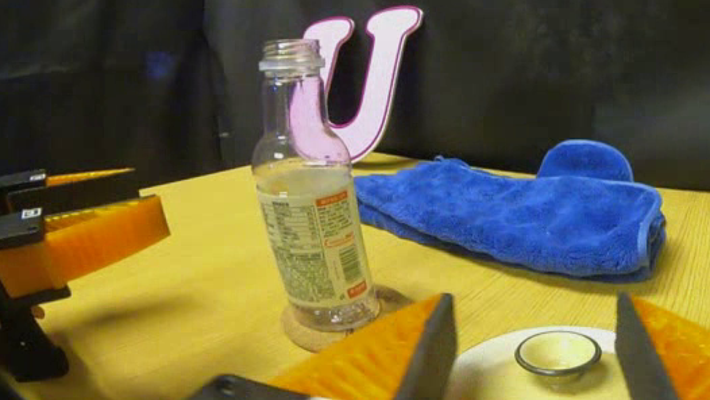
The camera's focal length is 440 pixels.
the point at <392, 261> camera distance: 16.3 inches.
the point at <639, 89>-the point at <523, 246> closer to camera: The point at <523, 246>.
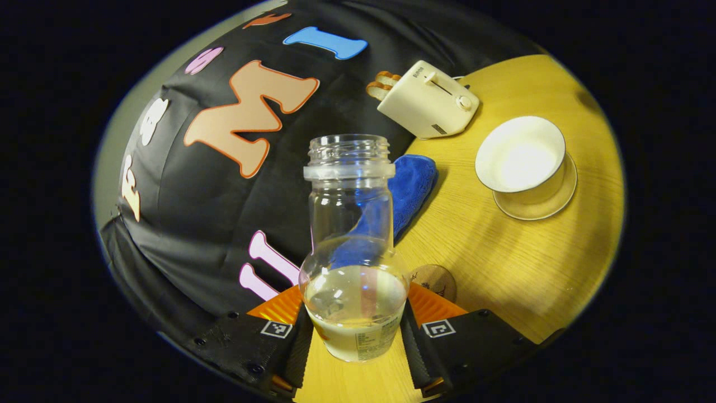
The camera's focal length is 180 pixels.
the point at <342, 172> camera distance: 2.8 inches.
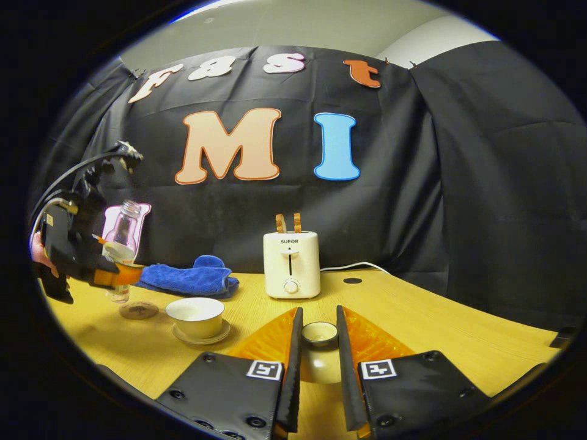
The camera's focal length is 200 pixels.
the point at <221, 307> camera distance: 10.4 inches.
